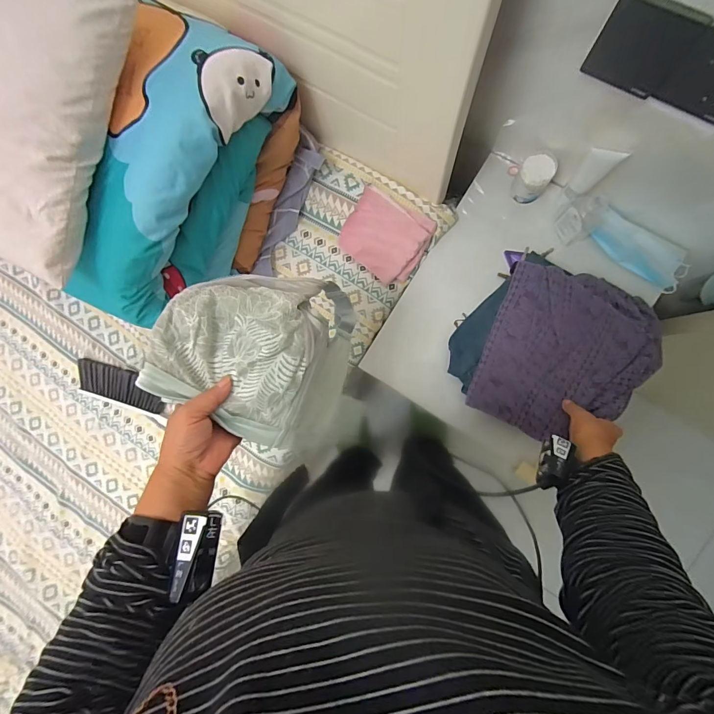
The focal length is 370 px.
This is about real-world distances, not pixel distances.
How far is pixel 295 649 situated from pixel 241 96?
574mm

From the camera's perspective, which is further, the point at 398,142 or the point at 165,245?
the point at 398,142

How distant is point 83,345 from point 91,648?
0.734m

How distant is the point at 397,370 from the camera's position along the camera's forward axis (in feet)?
2.291

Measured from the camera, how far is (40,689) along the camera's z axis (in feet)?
0.836

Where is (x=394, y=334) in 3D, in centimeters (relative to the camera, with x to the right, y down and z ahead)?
(7.1, -4.3, 69.7)

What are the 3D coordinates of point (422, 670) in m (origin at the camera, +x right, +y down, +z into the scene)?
(0.026, 0.126, 0.147)

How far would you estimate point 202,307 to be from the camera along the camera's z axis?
1.200ft

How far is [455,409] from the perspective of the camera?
2.257 ft

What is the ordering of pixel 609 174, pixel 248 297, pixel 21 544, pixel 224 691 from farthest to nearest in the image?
pixel 21 544, pixel 609 174, pixel 248 297, pixel 224 691

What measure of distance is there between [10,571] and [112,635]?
0.820 metres

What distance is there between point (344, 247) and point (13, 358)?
813mm

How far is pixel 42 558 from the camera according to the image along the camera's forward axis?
794mm

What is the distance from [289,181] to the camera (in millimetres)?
689

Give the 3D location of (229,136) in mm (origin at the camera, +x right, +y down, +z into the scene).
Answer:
(-171, -296, 491)

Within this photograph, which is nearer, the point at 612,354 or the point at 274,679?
the point at 274,679

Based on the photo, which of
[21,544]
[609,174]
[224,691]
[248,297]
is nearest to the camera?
[224,691]

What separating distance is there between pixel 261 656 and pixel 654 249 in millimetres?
795

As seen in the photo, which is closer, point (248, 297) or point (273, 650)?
point (273, 650)

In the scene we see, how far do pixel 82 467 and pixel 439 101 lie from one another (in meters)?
1.003

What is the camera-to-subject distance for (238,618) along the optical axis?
0.612ft

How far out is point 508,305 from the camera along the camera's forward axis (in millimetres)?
610

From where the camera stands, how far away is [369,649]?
15.9cm
